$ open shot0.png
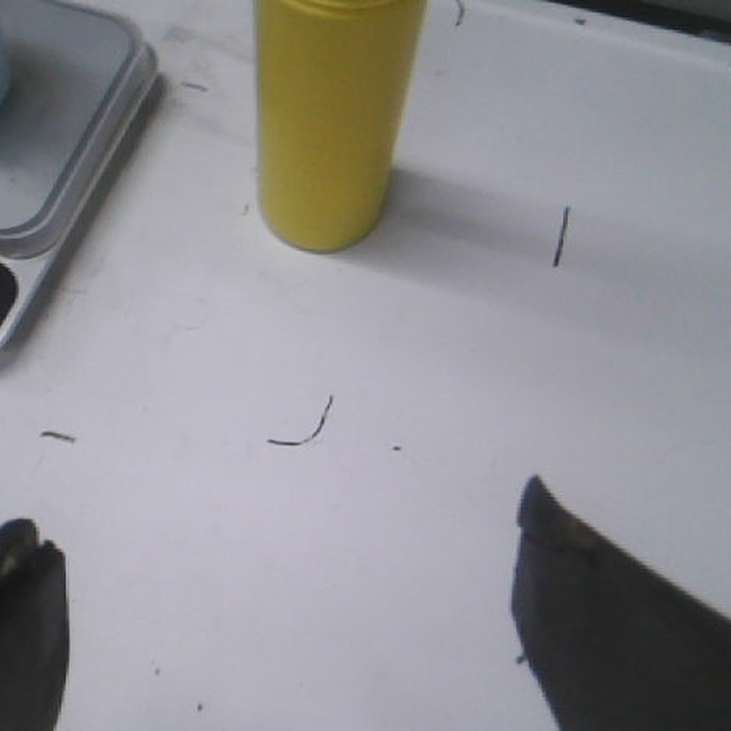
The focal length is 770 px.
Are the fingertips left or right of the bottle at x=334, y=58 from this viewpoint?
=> left
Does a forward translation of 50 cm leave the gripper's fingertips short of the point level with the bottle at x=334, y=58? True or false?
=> false
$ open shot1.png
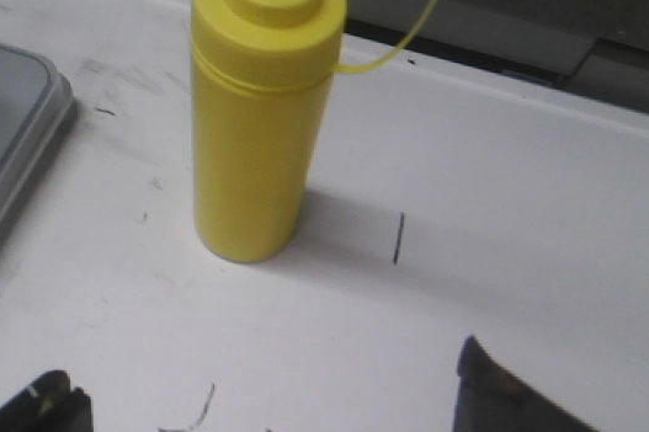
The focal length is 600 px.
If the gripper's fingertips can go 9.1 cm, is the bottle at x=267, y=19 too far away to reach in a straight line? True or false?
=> true
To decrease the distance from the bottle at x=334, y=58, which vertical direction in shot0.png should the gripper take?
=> up
